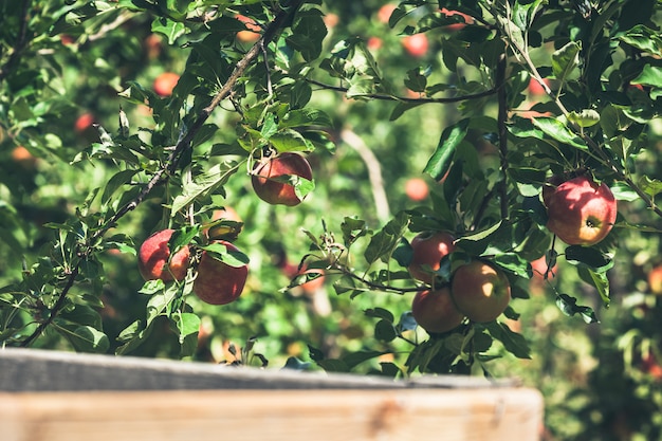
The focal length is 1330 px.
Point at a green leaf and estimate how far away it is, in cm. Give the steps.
Location: (203, 185)
Opposite edges: (170, 209), (233, 164)
Size in the image = sqrt((233 - 170)**2 + (209 - 164)**2) = 77 px
Actual size ~ 8.5 cm
Depth = focal length * actual size / size in the image = 1330 * 8.5 / 77 = 146.8 cm
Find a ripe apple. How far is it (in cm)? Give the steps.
Location: (581, 210)
Opposite edges: (548, 214), (615, 207)
Size in the image = sqrt((615 - 548)**2 + (214 - 207)**2) = 67 px
Actual size ~ 7.7 cm
Depth = focal length * actual size / size in the image = 1330 * 7.7 / 67 = 152.9 cm
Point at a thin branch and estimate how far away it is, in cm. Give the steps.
Location: (404, 97)
Opposite edges: (302, 78), (493, 93)
Size in the image = sqrt((493 - 302)**2 + (93 - 78)**2) = 192 px
Actual size ~ 23.1 cm
Depth = focal length * actual size / size in the image = 1330 * 23.1 / 192 = 160.0 cm
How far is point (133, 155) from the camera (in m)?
1.50
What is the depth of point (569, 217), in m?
1.48
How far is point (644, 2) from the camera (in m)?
1.51
